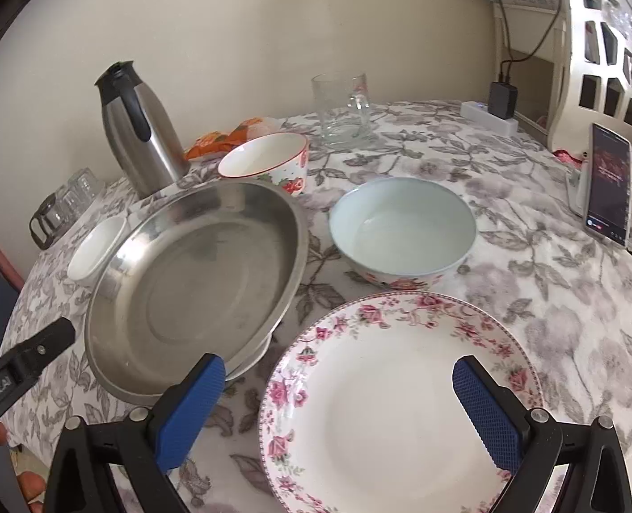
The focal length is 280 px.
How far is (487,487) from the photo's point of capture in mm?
96

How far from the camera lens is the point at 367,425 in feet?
0.491

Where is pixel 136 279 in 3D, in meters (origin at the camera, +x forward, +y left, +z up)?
(0.254, 0.197, -0.021)

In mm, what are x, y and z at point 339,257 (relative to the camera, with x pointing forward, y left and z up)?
(252, -22, -1)

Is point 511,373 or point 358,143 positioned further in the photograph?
point 358,143

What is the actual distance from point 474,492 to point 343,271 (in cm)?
20.3

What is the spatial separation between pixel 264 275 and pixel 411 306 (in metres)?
0.117

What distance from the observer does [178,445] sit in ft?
0.201

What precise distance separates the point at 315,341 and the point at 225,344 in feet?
0.218

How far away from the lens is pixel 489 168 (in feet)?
1.010

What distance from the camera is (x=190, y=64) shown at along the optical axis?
0.462 m

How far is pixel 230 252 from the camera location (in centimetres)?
24.8

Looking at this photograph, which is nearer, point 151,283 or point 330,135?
point 151,283

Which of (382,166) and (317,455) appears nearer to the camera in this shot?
(317,455)

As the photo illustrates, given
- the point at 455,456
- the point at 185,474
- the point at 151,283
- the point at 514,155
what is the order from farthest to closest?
the point at 514,155 > the point at 151,283 > the point at 185,474 > the point at 455,456

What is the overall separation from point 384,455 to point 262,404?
3.29 inches

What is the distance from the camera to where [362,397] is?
0.163 m

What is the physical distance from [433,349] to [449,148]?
31.5cm

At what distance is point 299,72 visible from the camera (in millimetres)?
511

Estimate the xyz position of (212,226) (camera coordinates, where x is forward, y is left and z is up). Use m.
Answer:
(0.282, 0.112, 0.034)

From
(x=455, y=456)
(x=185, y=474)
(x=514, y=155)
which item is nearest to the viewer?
(x=455, y=456)

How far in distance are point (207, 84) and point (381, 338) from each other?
634 mm

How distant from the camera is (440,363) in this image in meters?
0.165
